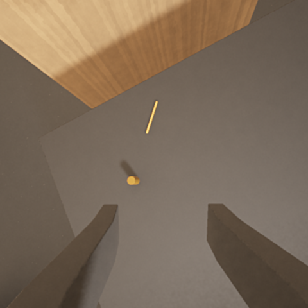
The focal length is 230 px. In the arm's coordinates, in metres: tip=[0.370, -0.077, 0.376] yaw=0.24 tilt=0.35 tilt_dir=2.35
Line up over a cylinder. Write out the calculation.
Cylinder: pixel (133, 180)
Where the gripper would land: (180, 193)
Gap right in the image ≈ -0.090 m
Gap up in the image ≈ 0.026 m
Image right, in the arm's axes = (cos(yaw), sin(yaw)) = (cos(0.24), sin(0.24)) = (0.971, 0.238)
Image up, in the arm's axes = (-sin(yaw), cos(yaw)) = (-0.238, 0.971)
Move = gap right × image right + gap up × image up = -0.090 × (0.971, 0.238) + 0.026 × (-0.238, 0.971) = (-0.094, 0.004) m
Goal = tip + move = (0.370, -0.077) + (-0.094, 0.004) = (0.276, -0.073) m
Distance to move = √((-0.094)² + 0.004²) = 0.094 m
Lined up before the move (within 0.02 m)? 0.094 ≥ 0.02, so no
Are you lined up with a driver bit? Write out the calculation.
Driver bit: pixel (151, 117)
Where the gripper would land: (180, 193)
Gap right in the image ≈ -0.058 m
Gap up in the image ≈ 0.161 m
Image right, in the arm's axes = (cos(yaw), sin(yaw)) = (cos(0.24), sin(0.24)) = (0.971, 0.238)
Image up, in the arm's axes = (-sin(yaw), cos(yaw)) = (-0.238, 0.971)
Move = gap right × image right + gap up × image up = -0.058 × (0.971, 0.238) + 0.161 × (-0.238, 0.971) = (-0.095, 0.143) m
Goal = tip + move = (0.370, -0.077) + (-0.095, 0.143) = (0.275, 0.066) m
Distance to move = √((-0.095)² + 0.143²) = 0.172 m
Lined up (within 0.02 m)? 0.172 ≥ 0.02, so no
